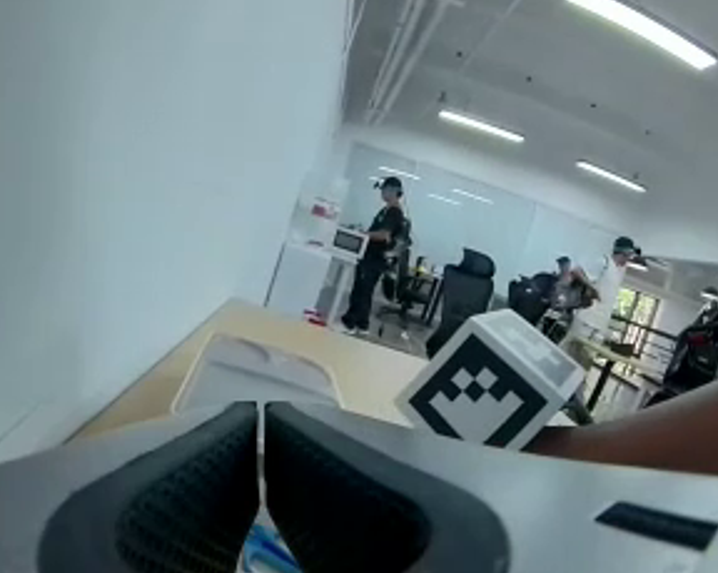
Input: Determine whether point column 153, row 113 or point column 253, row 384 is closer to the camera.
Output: Point column 153, row 113
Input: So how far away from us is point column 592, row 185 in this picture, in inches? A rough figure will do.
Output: About 201 inches
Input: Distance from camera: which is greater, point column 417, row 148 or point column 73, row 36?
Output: Point column 417, row 148
